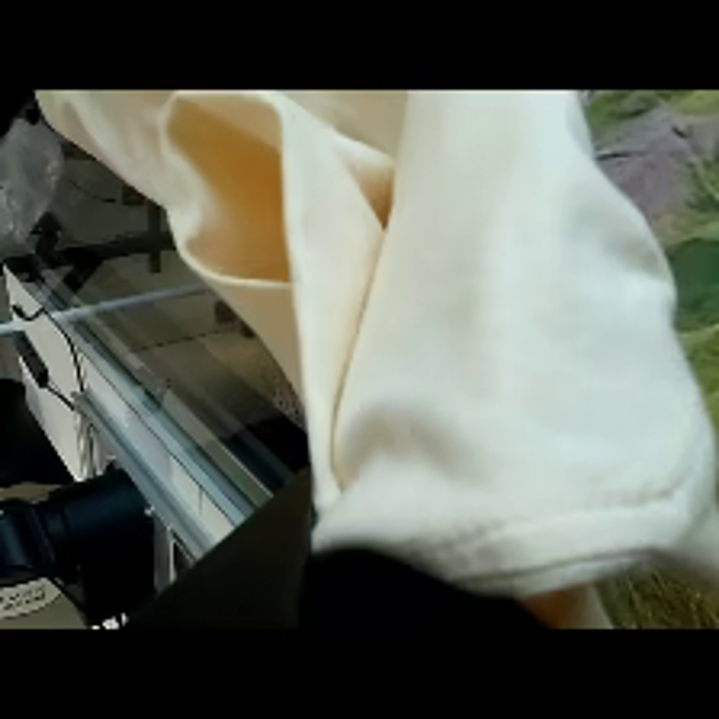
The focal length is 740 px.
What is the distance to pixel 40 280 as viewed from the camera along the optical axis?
96.4cm

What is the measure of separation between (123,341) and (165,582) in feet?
0.844

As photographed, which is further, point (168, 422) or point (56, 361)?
point (56, 361)

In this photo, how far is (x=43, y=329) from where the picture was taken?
0.999 m

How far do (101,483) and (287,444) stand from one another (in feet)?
1.010

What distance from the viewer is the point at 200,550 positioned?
0.673 m

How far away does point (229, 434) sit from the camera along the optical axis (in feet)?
2.031

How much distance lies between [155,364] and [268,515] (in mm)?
605

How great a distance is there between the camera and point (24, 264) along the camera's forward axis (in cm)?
100.3

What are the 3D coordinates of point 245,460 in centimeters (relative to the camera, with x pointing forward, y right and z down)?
(60.3, -5.5, 5.0)

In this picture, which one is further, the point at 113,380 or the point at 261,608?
the point at 113,380

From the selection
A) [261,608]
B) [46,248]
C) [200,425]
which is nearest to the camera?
[261,608]

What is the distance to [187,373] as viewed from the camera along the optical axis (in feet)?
2.190

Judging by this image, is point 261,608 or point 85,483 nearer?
point 261,608

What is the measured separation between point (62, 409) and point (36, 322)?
12.5 cm

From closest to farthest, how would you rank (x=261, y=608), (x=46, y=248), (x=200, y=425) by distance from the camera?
(x=261, y=608) < (x=200, y=425) < (x=46, y=248)

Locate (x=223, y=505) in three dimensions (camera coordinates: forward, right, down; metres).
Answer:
(0.633, -0.077, 0.092)

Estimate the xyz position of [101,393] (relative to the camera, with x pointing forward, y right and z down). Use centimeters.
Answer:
(85.2, -24.5, -0.7)

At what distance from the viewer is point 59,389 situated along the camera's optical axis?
3.325ft

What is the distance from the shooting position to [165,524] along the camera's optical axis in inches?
28.44

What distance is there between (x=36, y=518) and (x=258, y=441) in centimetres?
28.4

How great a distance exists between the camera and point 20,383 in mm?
1227
